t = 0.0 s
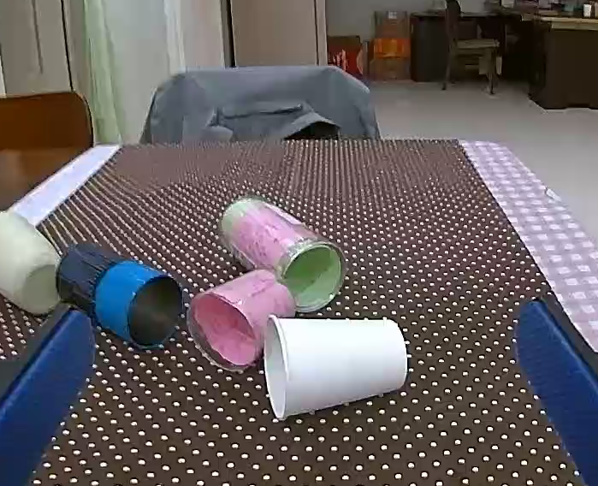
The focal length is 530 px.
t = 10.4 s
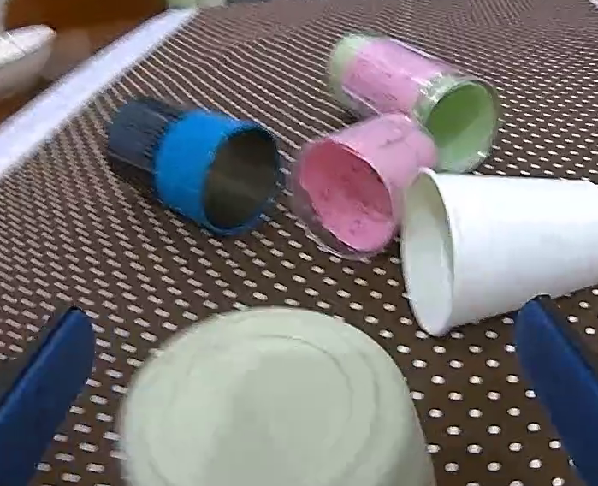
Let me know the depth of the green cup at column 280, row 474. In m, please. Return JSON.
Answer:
{"value_m": 0.085}
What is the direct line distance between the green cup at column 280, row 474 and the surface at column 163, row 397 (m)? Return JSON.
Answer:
{"value_m": 0.029}
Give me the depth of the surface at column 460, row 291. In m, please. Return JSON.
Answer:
{"value_m": 0.196}
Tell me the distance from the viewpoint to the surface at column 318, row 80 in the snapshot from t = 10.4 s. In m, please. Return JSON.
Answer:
{"value_m": 0.482}
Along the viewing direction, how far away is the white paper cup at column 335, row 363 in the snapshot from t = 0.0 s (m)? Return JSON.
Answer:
{"value_m": 0.335}
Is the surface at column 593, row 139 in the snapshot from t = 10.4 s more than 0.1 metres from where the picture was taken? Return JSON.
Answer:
{"value": true}
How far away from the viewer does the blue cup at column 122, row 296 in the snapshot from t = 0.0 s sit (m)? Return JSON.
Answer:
{"value_m": 0.401}
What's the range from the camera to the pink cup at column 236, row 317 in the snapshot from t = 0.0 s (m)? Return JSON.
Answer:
{"value_m": 0.396}
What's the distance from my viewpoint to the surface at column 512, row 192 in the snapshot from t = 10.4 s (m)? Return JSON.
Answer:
{"value_m": 0.206}
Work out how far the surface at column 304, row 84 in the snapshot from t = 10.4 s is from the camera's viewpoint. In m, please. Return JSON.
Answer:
{"value_m": 0.478}
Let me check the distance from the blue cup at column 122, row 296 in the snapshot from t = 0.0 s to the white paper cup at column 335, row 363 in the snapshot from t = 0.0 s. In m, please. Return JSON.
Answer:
{"value_m": 0.177}
